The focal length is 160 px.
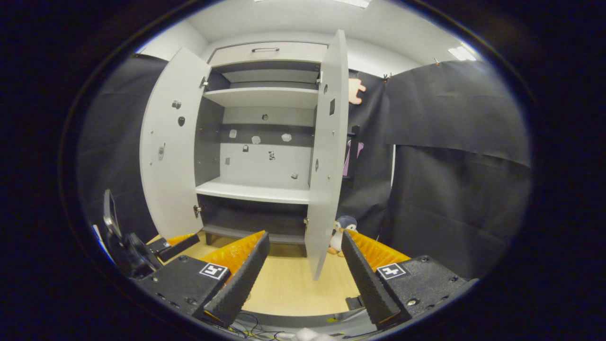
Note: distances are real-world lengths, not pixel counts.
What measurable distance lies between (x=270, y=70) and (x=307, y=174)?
0.639 meters

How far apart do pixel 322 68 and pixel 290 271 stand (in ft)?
2.950

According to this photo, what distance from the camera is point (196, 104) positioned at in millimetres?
402

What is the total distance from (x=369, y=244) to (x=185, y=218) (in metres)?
0.585

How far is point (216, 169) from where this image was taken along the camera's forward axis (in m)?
0.718

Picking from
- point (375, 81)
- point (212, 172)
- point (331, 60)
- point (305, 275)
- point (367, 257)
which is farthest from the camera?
point (375, 81)

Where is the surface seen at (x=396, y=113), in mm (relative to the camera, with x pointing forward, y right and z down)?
(919, 711, -528)

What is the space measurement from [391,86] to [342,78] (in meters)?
1.144

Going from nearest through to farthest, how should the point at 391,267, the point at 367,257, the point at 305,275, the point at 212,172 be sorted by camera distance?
the point at 391,267, the point at 367,257, the point at 305,275, the point at 212,172

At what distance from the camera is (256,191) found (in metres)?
0.604

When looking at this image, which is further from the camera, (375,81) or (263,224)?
(375,81)

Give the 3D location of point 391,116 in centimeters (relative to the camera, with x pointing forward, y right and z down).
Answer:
(98.2, 69.6, -51.7)

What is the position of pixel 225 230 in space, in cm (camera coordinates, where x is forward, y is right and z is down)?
(58.3, -35.7, 29.4)

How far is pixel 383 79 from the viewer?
96.2 centimetres

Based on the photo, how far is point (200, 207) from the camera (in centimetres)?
52.5

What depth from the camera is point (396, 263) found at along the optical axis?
0.217 feet

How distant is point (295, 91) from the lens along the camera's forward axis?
48.2 centimetres

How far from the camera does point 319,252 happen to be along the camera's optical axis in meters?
0.316

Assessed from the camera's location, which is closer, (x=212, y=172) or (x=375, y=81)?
(x=212, y=172)

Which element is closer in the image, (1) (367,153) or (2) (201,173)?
(2) (201,173)

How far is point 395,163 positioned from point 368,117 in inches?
17.84

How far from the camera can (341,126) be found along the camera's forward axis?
0.251 metres

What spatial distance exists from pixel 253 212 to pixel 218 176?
30.1 cm
